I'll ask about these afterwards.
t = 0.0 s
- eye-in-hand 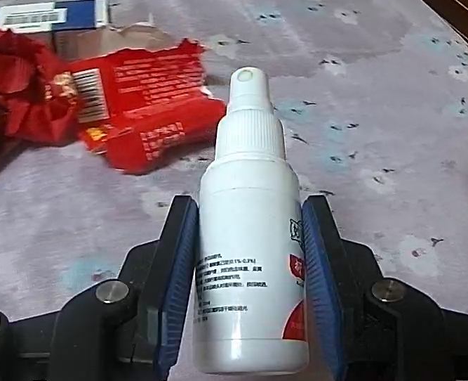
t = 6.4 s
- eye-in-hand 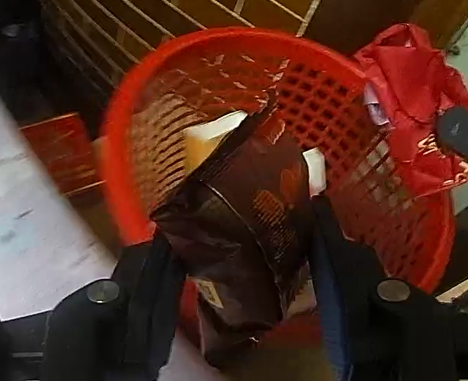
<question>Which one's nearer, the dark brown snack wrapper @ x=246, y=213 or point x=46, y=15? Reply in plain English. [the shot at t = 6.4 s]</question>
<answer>Comparing how far the dark brown snack wrapper @ x=246, y=213 and point x=46, y=15 are from the camera, the nearer is the dark brown snack wrapper @ x=246, y=213.</answer>
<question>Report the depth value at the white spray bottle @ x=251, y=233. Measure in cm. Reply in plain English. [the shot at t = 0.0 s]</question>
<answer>The distance between the lens and the white spray bottle @ x=251, y=233 is 10.6 cm.</answer>
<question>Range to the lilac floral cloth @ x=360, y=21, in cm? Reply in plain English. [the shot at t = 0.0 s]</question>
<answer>The image puts the lilac floral cloth @ x=360, y=21 at a depth of 34.3 cm.</answer>
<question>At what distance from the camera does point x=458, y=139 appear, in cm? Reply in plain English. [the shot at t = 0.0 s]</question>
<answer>The camera's distance to point x=458, y=139 comes out to 26.5 cm.</answer>
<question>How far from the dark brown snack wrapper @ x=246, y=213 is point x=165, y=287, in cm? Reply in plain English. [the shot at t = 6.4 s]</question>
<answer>Between point x=165, y=287 and the dark brown snack wrapper @ x=246, y=213, the distance is 2.4 cm.</answer>
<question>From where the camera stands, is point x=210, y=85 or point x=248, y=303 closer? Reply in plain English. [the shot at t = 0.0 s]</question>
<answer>Out of point x=210, y=85 and point x=248, y=303, closest to the camera is point x=248, y=303.</answer>
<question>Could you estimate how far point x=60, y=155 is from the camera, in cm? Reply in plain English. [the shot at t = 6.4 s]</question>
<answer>The scene depth at point x=60, y=155 is 36.5 cm.</answer>
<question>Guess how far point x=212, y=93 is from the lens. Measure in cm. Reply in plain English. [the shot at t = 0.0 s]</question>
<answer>Point x=212, y=93 is at a depth of 26.6 cm.</answer>
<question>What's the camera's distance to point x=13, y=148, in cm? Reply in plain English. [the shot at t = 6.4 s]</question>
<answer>The scene depth at point x=13, y=148 is 22.4 cm.</answer>
